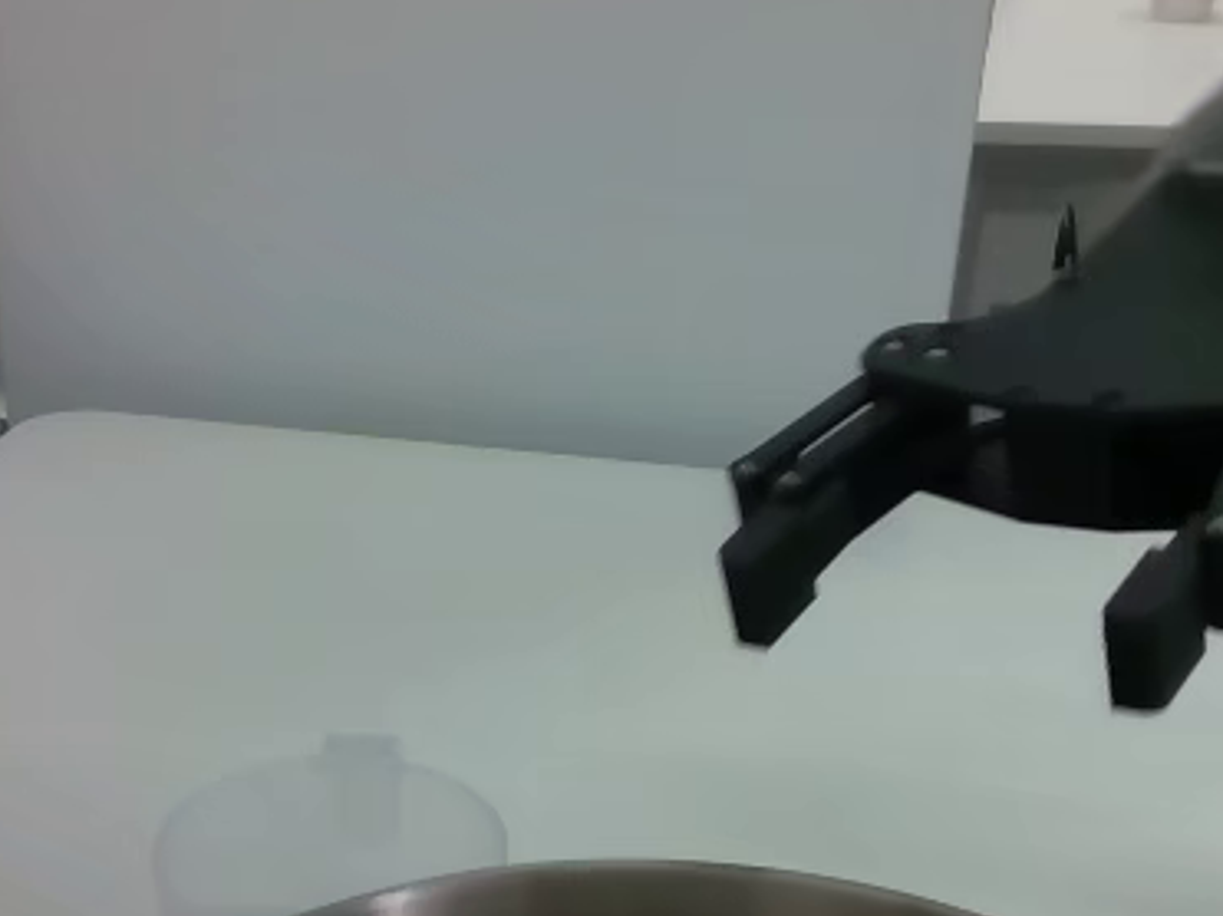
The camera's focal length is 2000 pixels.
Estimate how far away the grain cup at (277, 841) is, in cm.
57.7
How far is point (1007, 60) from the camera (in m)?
1.707
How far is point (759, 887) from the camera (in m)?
0.371
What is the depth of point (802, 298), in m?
0.767
